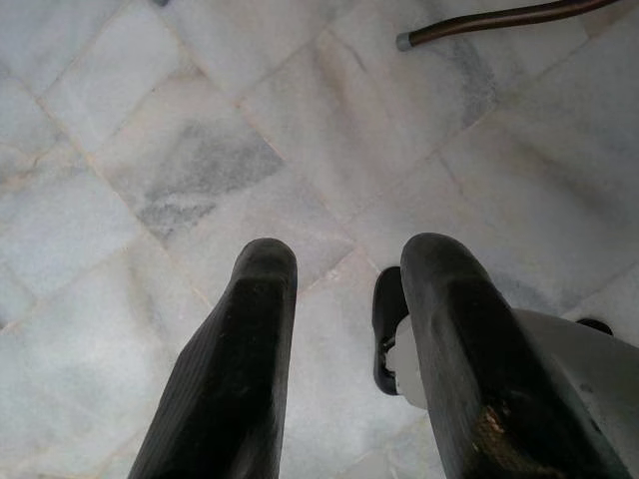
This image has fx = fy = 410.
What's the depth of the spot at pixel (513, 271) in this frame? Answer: 61.6 centimeters.
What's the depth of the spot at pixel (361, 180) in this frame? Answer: 63.5 centimeters.
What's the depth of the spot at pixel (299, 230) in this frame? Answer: 64.0 centimeters.
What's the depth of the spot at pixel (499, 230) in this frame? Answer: 61.9 centimeters.
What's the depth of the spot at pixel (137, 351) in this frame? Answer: 65.9 centimeters.
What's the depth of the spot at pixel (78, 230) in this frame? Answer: 66.7 centimeters.
